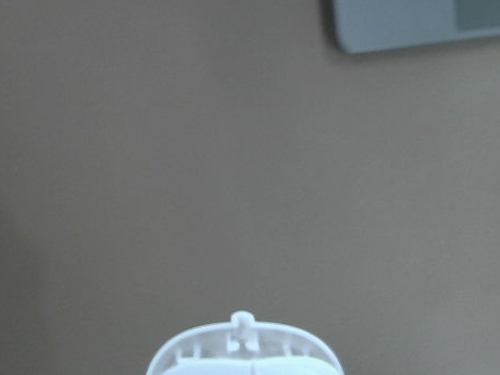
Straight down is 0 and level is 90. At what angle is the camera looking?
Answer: 26 deg
